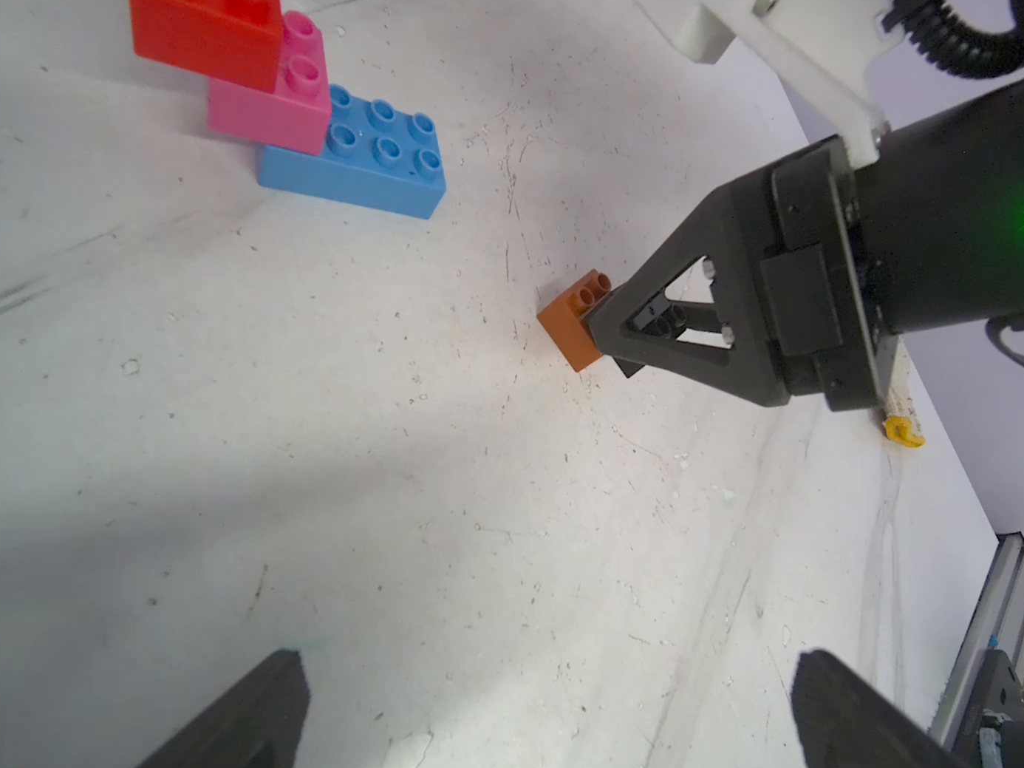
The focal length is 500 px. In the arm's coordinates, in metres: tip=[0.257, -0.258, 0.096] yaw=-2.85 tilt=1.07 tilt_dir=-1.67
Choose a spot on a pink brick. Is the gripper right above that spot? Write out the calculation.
Pink brick: pixel (273, 106)
Spot straight below the gripper: (410, 678)
Offset right in the image ≈ -0.076 m
Offset up in the image ≈ 0.140 m
Image right, in the arm's axes = (cos(yaw), sin(yaw)) = (cos(-2.85), sin(-2.85)) = (-0.958, -0.287)
Image up, in the arm's axes = (-sin(yaw), cos(yaw)) = (0.287, -0.958)
Move = offset right × image right + offset up × image up = -0.076 × (-0.958, -0.287) + 0.140 × (0.287, -0.958) = (0.113, -0.112) m
New position = tip + move = (0.257, -0.258) + (0.113, -0.112) = (0.370, -0.370) m
Length of the move = √(0.113² + (-0.112)²) = 0.159 m
Lined up (within 0.02 m)? 0.159 ≥ 0.02, so no
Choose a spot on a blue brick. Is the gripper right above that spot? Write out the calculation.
Blue brick: pixel (357, 159)
Spot straight below the gripper: (410, 678)
Offset right in the image ≈ -0.050 m
Offset up in the image ≈ 0.154 m
Image right, in the arm's axes = (cos(yaw), sin(yaw)) = (cos(-2.85), sin(-2.85)) = (-0.958, -0.287)
Image up, in the arm's axes = (-sin(yaw), cos(yaw)) = (0.287, -0.958)
Move = offset right × image right + offset up × image up = -0.050 × (-0.958, -0.287) + 0.154 × (0.287, -0.958) = (0.092, -0.133) m
New position = tip + move = (0.257, -0.258) + (0.092, -0.133) = (0.349, -0.391) m
Length of the move = √(0.092² + (-0.133)²) = 0.162 m
Lined up (within 0.02 m)? 0.162 ≥ 0.02, so no
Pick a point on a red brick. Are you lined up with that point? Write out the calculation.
Red brick: pixel (205, 21)
Spot straight below the gripper: (410, 678)
Offset right in the image ≈ -0.093 m
Offset up in the image ≈ 0.133 m
Image right, in the arm's axes = (cos(yaw), sin(yaw)) = (cos(-2.85), sin(-2.85)) = (-0.958, -0.287)
Image up, in the arm's axes = (-sin(yaw), cos(yaw)) = (0.287, -0.958)
Move = offset right × image right + offset up × image up = -0.093 × (-0.958, -0.287) + 0.133 × (0.287, -0.958) = (0.127, -0.101) m
New position = tip + move = (0.257, -0.258) + (0.127, -0.101) = (0.384, -0.359) m
Length of the move = √(0.127² + (-0.101)²) = 0.162 m
Lined up (within 0.02 m)? 0.162 ≥ 0.02, so no
